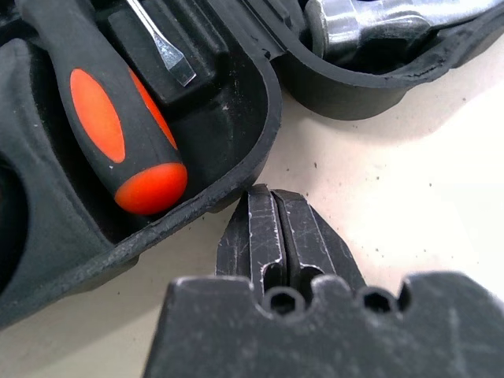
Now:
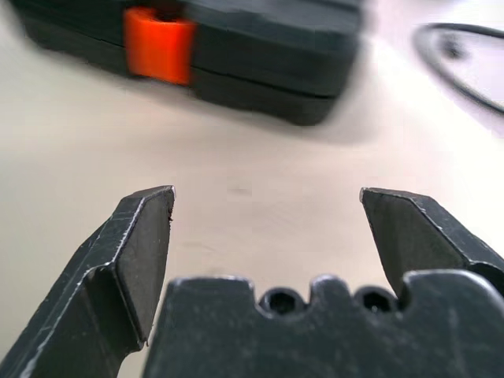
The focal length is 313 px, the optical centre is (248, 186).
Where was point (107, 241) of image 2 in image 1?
on the gripper
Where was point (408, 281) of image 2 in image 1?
on the gripper
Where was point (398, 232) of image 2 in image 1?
on the gripper
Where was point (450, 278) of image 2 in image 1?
on the gripper
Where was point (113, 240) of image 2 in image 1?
on the gripper
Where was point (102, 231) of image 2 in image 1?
on the gripper
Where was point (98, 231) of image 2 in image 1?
on the gripper
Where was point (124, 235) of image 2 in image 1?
on the gripper
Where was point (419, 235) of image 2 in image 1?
on the gripper
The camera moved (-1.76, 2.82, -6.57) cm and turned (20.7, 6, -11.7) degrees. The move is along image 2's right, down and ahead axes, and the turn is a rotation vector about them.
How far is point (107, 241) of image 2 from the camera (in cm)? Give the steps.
Match in image 1: it moves with the camera, so can't triangulate
Depth by eye ≈ 6.4 cm
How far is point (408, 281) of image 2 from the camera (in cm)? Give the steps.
Match in image 1: it moves with the camera, so can't triangulate
Depth by eye ≈ 5.2 cm
